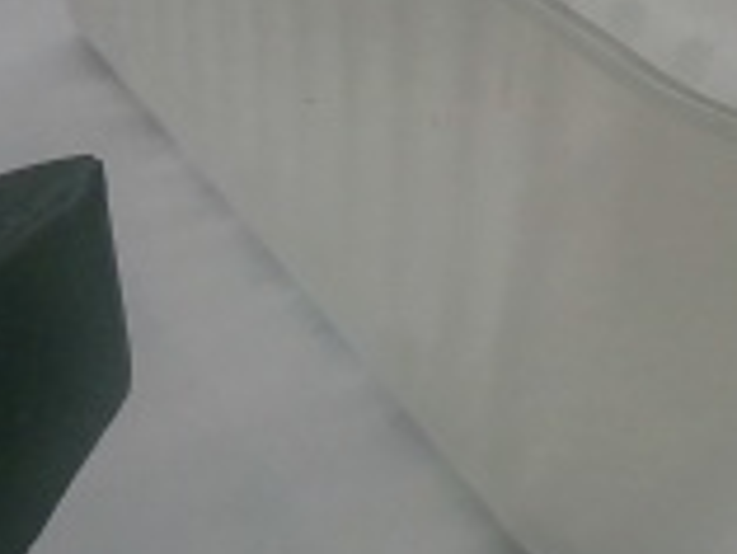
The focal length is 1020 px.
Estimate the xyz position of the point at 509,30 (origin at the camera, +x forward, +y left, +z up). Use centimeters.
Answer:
(10.5, -1.5, 2.6)

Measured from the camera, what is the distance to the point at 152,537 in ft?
0.527

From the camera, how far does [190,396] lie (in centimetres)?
18.2

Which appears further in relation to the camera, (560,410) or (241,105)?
(241,105)

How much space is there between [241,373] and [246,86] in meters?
0.050

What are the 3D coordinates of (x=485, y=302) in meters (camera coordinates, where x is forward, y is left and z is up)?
(0.134, -0.016, -0.003)

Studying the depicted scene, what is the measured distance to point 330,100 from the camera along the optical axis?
15.2 cm

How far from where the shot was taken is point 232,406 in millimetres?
181

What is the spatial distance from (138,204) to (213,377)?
0.054 m

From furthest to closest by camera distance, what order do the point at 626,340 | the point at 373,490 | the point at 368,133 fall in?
the point at 373,490 → the point at 368,133 → the point at 626,340

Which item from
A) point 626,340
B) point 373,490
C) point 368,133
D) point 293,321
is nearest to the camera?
point 626,340

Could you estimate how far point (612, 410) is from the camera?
119mm

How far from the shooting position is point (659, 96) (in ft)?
0.294

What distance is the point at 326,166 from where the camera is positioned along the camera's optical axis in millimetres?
163

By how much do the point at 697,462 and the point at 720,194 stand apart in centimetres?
4.2

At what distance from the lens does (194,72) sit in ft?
0.658

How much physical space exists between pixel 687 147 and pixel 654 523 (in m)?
0.061

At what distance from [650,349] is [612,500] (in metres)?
0.030

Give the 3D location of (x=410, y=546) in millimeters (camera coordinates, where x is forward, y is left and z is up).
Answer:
(160, -7, -42)

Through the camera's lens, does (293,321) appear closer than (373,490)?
No

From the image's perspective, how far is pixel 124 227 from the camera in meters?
0.216
